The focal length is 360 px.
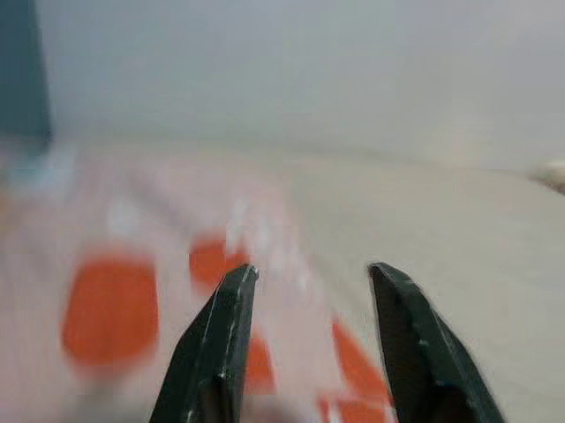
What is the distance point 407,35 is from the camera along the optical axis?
34.41 inches

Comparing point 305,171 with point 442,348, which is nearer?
point 442,348

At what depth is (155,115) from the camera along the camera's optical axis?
847mm

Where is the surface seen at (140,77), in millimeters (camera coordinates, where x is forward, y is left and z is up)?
(834, 336, 310)

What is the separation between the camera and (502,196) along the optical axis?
2.978ft

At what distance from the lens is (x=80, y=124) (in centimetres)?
84.0

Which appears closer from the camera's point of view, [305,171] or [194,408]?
[194,408]

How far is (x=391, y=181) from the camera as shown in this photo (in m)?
0.884

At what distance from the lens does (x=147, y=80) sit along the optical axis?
2.741 feet

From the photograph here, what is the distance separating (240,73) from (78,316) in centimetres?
74.3

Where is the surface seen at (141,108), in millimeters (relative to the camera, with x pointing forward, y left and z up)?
(844, 338, 240)

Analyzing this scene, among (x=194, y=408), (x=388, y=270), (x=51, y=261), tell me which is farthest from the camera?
(x=51, y=261)

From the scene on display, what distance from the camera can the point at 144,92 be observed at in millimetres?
839

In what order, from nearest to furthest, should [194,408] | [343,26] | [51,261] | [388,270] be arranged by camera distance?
1. [194,408]
2. [388,270]
3. [51,261]
4. [343,26]

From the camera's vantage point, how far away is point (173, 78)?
83.6cm

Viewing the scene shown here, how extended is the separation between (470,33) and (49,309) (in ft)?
3.559

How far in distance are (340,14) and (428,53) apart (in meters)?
0.258

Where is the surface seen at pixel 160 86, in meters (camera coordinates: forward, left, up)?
(0.838, 0.292, 0.290)

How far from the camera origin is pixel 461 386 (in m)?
0.067

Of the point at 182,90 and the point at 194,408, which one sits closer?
the point at 194,408

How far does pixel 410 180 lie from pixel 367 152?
0.142 meters

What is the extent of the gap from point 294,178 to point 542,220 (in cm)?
58.9

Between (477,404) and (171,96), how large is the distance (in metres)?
0.885
